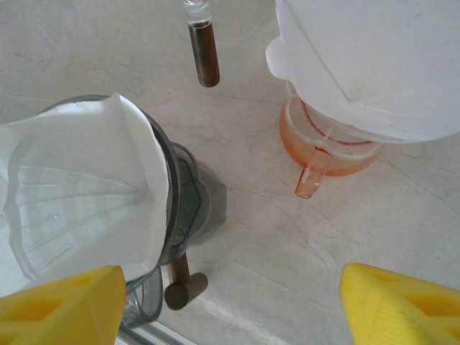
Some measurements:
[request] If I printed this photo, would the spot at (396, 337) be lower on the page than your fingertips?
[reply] Yes.
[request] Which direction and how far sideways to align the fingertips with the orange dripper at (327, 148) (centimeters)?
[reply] It's 7.0 cm right.
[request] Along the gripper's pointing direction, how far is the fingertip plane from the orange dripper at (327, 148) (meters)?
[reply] Around 0.123 m to go.
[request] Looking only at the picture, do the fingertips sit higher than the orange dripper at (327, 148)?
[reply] No.
